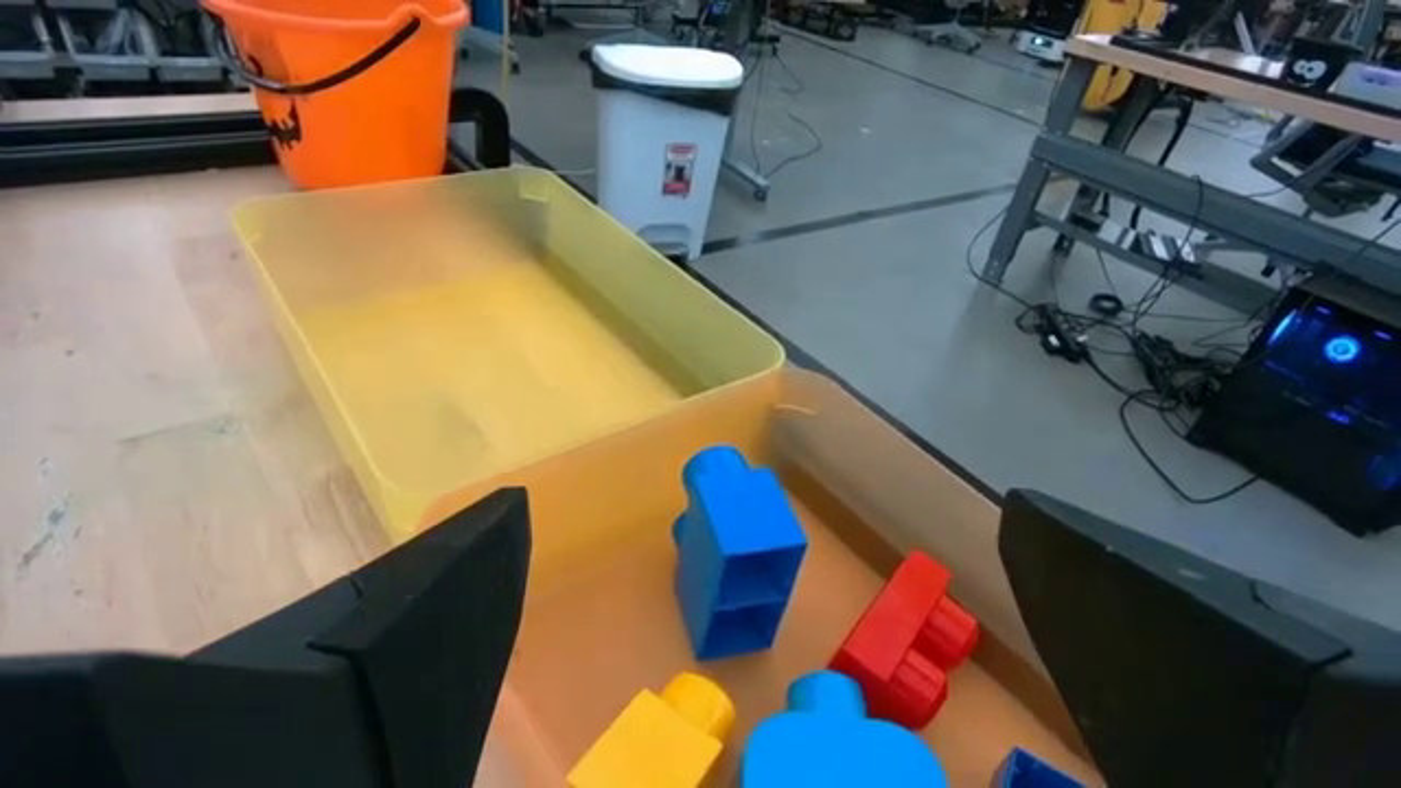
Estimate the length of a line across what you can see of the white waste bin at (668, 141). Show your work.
Actual size ≈ 38.3 cm
Edges: (598, 147), (723, 153)
Apparent size = √((723 - 598)² + (153 - 147)²) = 125 px
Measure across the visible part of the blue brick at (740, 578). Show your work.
Actual size ≈ 7.8 cm
Edges: (740, 454), (740, 655)
Apparent size = 655 - 454 = 201 px
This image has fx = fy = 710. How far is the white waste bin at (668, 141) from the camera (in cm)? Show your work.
Distance = focal length · actual size / apparent size = 710 · 38.3 / 125 = 217.5 cm
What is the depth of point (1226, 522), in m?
1.687
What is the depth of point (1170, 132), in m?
2.901
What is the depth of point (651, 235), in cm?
231.6
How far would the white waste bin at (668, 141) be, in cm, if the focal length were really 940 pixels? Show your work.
Distance = focal length · actual size / apparent size = 940 · 38.3 / 125 = 288.0 cm
